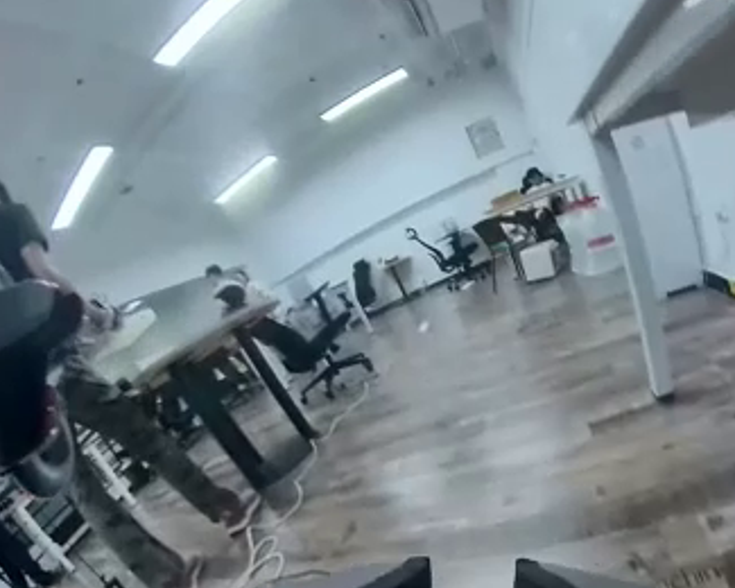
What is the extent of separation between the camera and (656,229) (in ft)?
3.846

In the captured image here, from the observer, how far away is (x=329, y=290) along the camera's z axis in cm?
272.5

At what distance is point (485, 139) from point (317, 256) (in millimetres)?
3466

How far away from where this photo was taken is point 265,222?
672.1cm

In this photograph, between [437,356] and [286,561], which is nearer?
[286,561]

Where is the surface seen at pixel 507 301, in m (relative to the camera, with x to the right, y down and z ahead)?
(1.074, 0.029, 2.526)

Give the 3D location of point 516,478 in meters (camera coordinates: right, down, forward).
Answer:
(0.352, 0.447, 0.691)

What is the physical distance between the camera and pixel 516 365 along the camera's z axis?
1331mm

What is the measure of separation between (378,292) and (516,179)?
303.4cm

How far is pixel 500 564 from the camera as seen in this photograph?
0.478m

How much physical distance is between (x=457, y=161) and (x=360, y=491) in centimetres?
537.6

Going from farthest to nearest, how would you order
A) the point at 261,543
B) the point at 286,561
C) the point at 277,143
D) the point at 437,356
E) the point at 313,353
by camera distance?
the point at 277,143, the point at 313,353, the point at 437,356, the point at 261,543, the point at 286,561

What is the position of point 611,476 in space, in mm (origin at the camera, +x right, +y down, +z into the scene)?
(503, 369, 517)

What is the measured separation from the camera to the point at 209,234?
21.156 feet

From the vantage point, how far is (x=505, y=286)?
3206 mm

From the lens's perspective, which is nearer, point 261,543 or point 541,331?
point 261,543

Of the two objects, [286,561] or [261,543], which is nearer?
[286,561]

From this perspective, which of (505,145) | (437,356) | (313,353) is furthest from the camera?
(505,145)

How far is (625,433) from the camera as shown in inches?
24.06

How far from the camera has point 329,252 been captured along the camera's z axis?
647.7cm

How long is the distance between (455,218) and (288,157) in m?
3.061

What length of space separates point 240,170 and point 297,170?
0.951 metres

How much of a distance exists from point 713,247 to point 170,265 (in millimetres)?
6626
